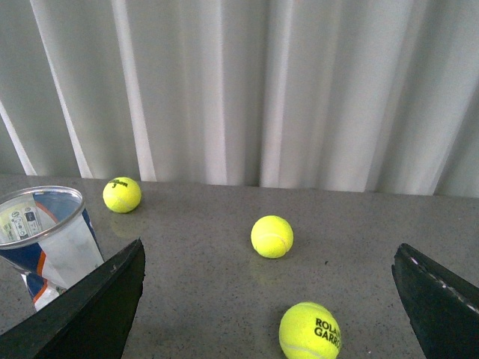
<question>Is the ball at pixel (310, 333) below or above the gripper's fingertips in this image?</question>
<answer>Below.</answer>
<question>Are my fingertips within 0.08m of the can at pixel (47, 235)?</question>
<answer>No.</answer>
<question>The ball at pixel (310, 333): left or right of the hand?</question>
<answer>right</answer>
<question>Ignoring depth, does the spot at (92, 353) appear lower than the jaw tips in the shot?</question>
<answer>Yes.</answer>
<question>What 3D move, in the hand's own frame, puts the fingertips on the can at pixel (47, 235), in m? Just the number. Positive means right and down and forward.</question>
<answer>-0.156, 0.078, 0.100</answer>
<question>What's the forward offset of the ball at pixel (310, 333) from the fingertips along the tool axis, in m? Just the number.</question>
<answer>0.110</answer>
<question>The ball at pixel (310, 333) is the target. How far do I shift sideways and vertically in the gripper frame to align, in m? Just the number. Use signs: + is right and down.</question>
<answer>0.064, 0.216</answer>
